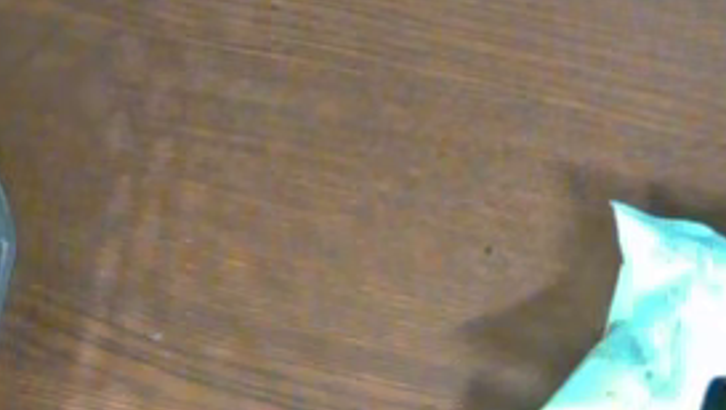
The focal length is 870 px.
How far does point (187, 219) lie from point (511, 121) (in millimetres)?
165

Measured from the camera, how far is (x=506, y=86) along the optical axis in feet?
1.41

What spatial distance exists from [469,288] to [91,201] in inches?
7.34

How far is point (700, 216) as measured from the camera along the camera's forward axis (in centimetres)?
42.0

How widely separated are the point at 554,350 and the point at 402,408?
7.4cm

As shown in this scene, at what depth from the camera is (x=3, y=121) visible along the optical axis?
0.42 meters

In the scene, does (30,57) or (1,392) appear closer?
(1,392)

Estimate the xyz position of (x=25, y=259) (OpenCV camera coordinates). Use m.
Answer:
(-0.165, 0.027, 0.411)

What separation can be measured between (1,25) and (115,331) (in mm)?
172

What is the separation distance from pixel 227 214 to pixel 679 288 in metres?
0.20

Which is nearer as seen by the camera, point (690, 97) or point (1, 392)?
point (1, 392)

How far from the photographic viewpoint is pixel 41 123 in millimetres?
423

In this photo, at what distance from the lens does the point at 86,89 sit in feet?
1.40

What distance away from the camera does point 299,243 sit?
415 millimetres

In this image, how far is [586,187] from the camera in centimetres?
42.2

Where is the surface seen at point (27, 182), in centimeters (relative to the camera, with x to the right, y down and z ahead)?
(-16.8, -1.1, 41.8)

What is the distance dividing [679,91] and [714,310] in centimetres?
10.8

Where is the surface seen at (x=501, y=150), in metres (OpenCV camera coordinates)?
(0.065, -0.027, 0.424)

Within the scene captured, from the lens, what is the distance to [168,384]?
15.85 inches

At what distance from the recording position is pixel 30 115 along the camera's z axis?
0.42 metres
